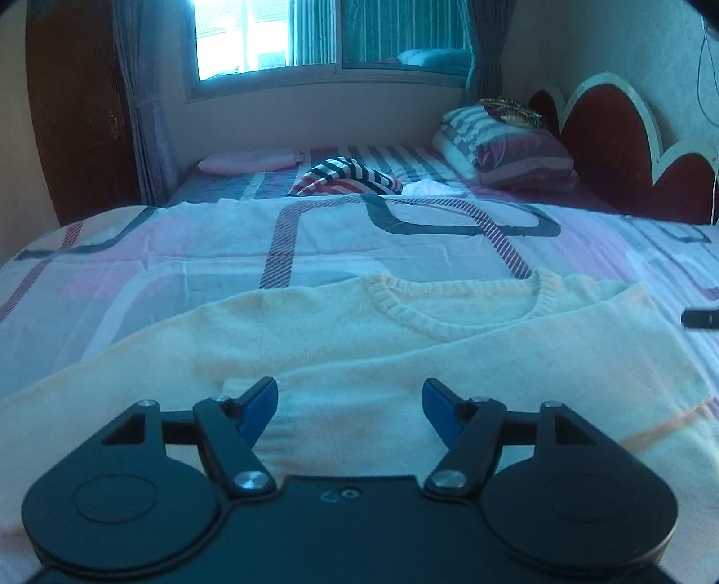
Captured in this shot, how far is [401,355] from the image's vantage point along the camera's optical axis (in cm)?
20.4

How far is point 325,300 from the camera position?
0.249m

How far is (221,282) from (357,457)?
0.195m

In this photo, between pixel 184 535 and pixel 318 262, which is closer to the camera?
pixel 184 535

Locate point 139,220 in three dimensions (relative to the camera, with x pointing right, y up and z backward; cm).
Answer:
(-29.1, 11.6, -38.1)

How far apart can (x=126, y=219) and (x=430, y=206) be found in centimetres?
42.2

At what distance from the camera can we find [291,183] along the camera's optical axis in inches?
49.75

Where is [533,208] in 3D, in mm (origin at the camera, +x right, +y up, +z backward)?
(255, 137, -408)

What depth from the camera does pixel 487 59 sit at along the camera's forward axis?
136.5 centimetres

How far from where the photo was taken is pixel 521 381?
18.6 centimetres

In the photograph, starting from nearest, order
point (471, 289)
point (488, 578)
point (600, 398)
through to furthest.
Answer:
1. point (488, 578)
2. point (600, 398)
3. point (471, 289)

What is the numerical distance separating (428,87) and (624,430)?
1.922m

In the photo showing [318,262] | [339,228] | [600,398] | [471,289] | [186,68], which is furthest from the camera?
[186,68]

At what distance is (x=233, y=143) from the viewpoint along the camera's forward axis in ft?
5.286

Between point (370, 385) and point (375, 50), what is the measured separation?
7.877 ft

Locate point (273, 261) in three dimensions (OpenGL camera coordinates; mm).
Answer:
(-72, 41, -302)

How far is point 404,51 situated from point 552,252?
233.6 cm

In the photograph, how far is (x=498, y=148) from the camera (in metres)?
1.160

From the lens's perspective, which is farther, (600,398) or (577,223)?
(577,223)

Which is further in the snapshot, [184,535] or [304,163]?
[304,163]

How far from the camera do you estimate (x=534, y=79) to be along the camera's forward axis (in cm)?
142.7

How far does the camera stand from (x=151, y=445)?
6.6cm

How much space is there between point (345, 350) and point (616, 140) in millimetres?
1566
